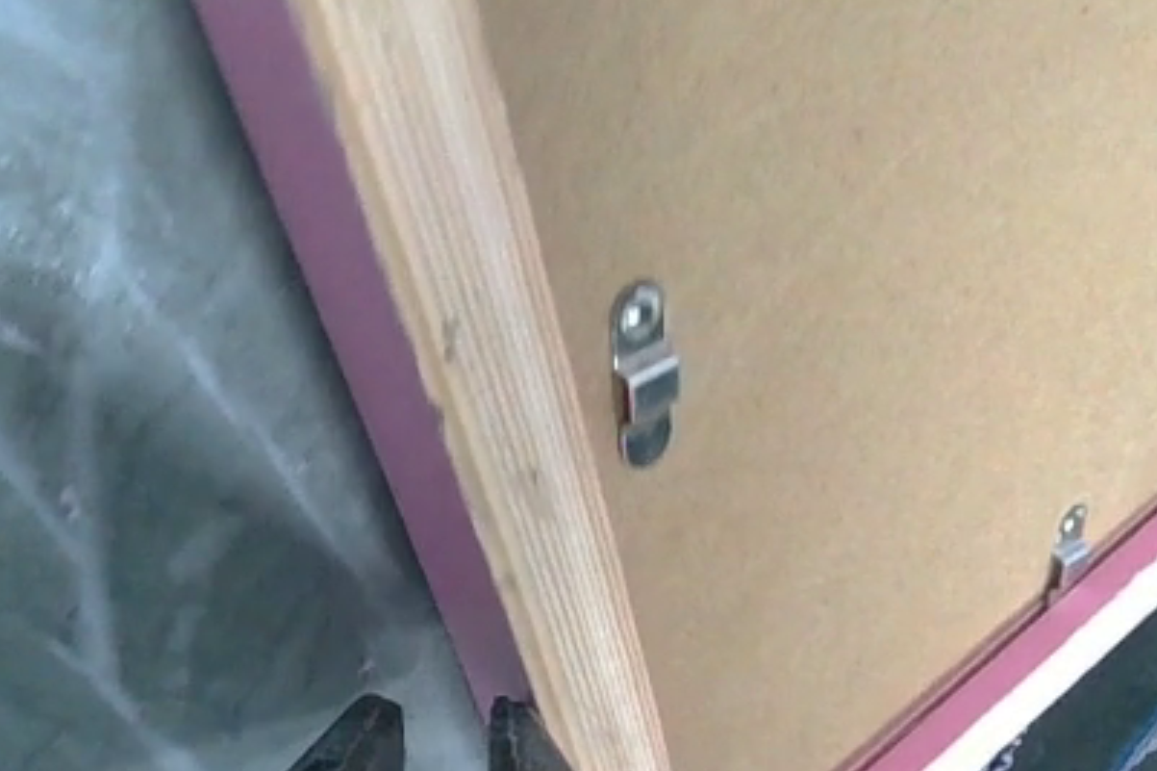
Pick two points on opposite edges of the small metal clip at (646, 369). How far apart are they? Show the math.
Actual span: about 2.4 cm
Opposite edges: (646, 281), (646, 466)
Span in pixels = 466 - 281 = 185 px
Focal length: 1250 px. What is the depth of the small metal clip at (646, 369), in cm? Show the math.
Depth = focal length * actual span / span in pixels = 1250 * 2.4 / 185 = 16.2 cm
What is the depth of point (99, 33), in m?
0.102
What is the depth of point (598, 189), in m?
0.134
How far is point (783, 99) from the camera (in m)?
0.144
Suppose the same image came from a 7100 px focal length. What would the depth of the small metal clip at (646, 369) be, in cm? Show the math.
Depth = focal length * actual span / span in pixels = 7100 * 2.4 / 185 = 92.1 cm
